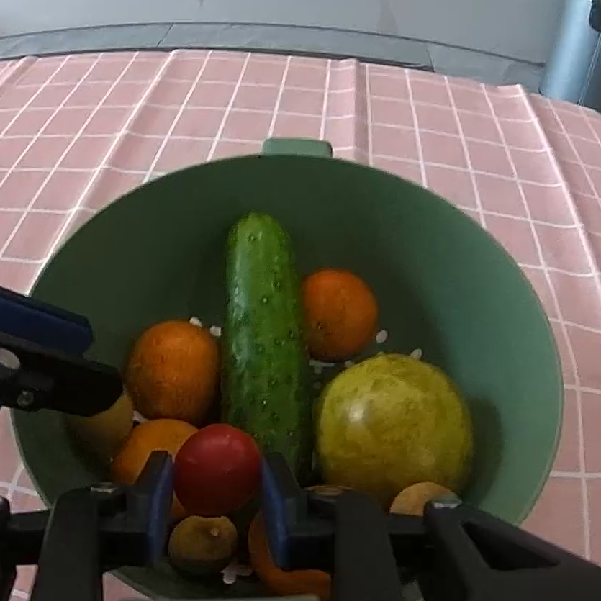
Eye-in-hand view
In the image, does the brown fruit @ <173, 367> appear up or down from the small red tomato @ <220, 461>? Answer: up
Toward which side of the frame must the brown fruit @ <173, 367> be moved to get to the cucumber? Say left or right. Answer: right
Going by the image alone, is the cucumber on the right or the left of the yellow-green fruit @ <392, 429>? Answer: left
